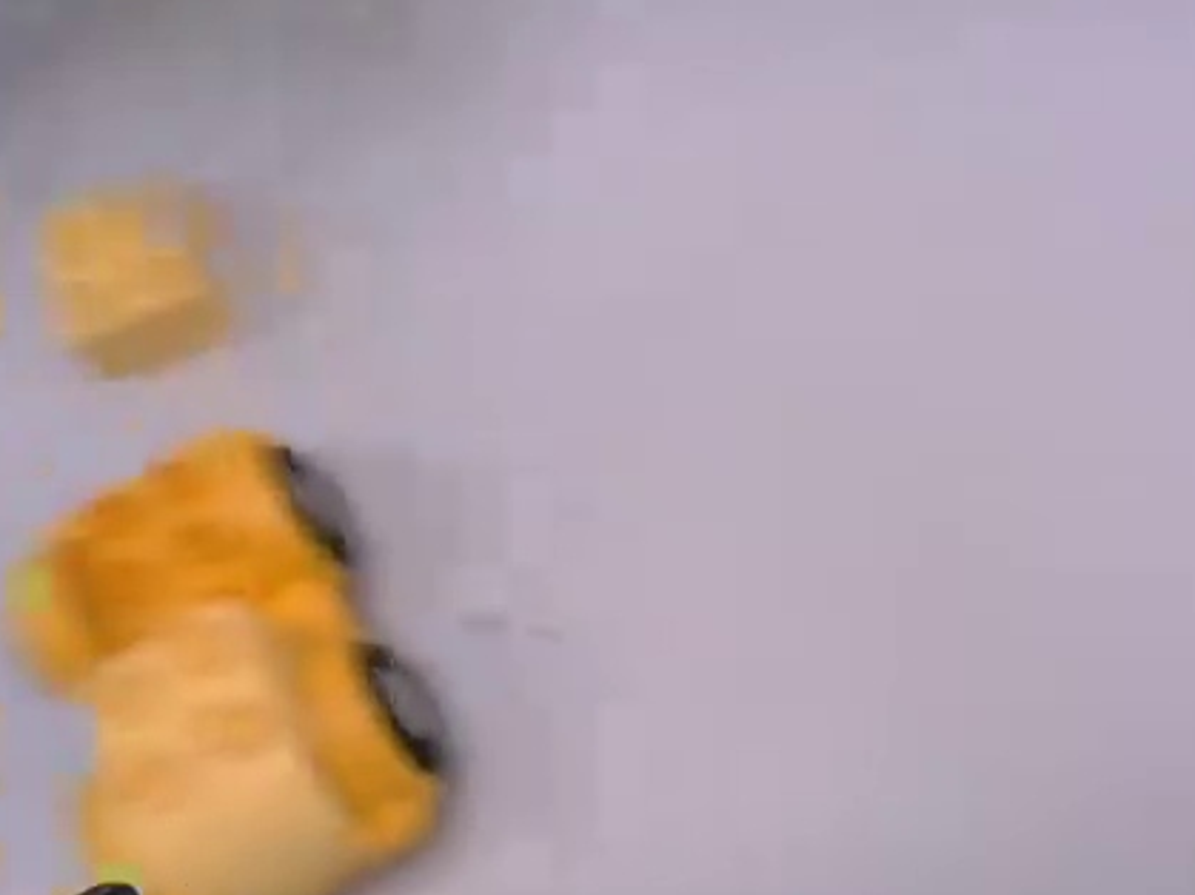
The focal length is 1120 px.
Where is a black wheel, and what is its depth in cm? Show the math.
Position in the image: (400, 694)
Endpoints: (369, 645), (447, 762)
Size in pixels = √((447 − 369)² + (762 − 645)²) = 141 px
Real size ≈ 2.7 cm
Distance = focal length × real size ÷ size in pixels = 1120 × 2.7 ÷ 141 = 21.4 cm
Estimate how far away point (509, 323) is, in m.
0.252
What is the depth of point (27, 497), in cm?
25.1
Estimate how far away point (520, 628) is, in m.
0.225
